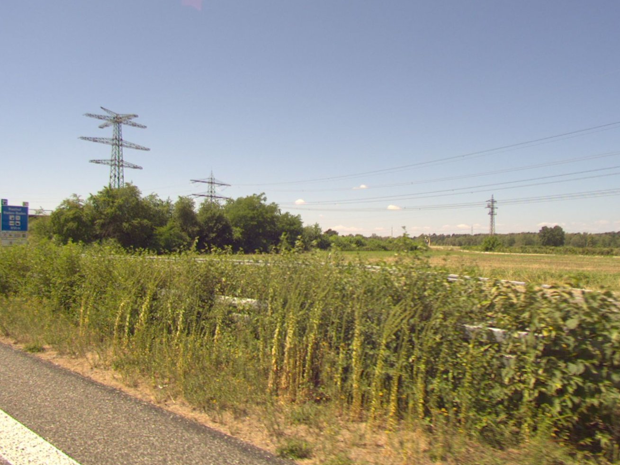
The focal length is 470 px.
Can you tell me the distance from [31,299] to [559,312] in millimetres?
9308

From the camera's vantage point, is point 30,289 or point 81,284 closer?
point 81,284

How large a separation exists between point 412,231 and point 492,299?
99cm

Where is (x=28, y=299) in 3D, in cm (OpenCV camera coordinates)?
(-554, 128, 913)

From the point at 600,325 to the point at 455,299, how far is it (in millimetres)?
997

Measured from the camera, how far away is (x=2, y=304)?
34.8 ft

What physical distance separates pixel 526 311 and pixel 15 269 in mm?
10681

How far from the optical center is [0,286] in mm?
10029

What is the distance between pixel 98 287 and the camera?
778 cm

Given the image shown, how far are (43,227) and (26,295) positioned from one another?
76.8 m

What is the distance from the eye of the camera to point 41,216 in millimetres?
75832

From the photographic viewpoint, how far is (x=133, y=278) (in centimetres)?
681

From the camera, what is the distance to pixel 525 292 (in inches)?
154

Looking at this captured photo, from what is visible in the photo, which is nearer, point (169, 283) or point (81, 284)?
point (169, 283)

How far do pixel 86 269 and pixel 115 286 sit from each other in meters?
1.82

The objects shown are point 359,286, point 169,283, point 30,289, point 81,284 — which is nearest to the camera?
point 359,286

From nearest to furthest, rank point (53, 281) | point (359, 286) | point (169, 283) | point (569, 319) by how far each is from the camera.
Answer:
point (569, 319) < point (359, 286) < point (169, 283) < point (53, 281)

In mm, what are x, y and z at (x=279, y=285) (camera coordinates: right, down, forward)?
(-373, 628, 5721)

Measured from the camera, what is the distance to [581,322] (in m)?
3.25

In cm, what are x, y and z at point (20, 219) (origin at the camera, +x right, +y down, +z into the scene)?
(-4336, -198, 6955)

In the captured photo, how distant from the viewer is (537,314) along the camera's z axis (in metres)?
3.49

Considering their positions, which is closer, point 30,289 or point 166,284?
point 166,284

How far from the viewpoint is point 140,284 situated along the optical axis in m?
6.89
